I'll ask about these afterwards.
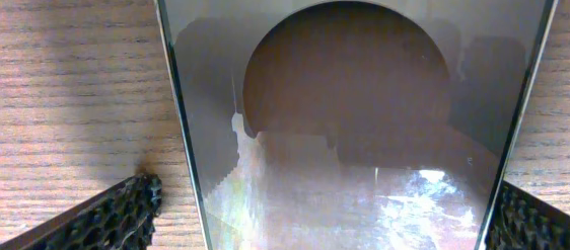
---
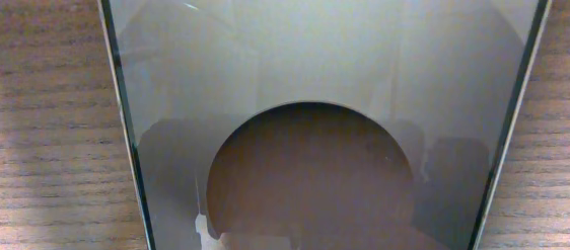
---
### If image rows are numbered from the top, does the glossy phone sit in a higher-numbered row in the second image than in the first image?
yes

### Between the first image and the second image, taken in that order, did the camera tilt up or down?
up

